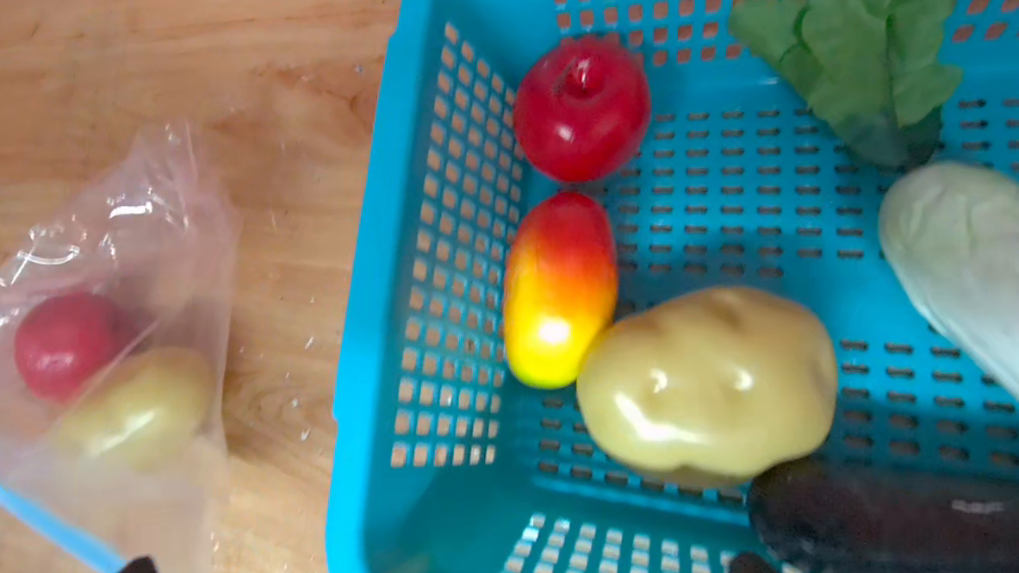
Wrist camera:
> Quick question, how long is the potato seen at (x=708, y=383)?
I make the potato seen at (x=708, y=383) about 9.2 centimetres.
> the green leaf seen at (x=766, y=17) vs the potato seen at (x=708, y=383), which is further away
Farther: the green leaf
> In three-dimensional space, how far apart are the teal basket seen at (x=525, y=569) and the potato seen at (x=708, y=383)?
Around 9.0 centimetres.
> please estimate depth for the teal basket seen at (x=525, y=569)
Maybe 20.7 centimetres.
